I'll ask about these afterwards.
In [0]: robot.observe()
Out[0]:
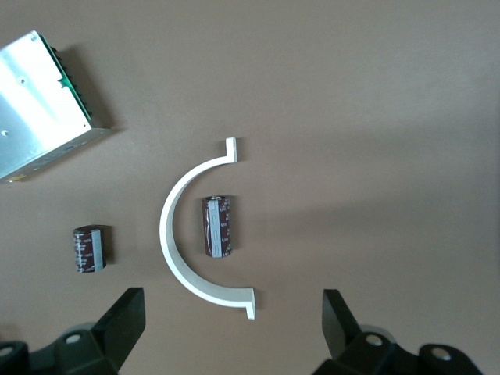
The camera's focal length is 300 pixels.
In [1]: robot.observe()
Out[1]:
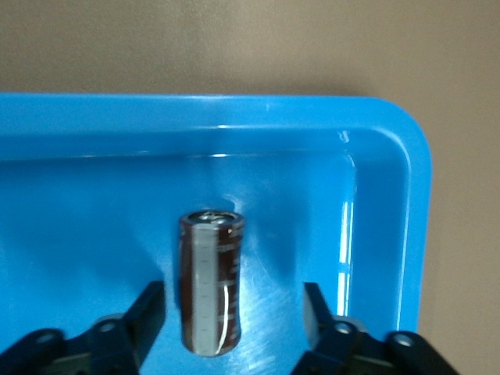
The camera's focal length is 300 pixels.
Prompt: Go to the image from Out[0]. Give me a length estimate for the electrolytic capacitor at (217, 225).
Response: 6.4 cm.

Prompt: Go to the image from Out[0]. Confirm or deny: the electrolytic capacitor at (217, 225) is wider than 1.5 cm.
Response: Yes.

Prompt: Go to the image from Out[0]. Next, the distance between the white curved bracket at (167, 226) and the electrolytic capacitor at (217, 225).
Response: 5.7 cm.

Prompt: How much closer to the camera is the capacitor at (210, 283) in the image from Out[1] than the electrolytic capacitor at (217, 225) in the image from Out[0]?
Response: 18.3 cm.

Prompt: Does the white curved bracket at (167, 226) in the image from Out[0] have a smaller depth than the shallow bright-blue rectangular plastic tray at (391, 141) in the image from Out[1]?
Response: No.

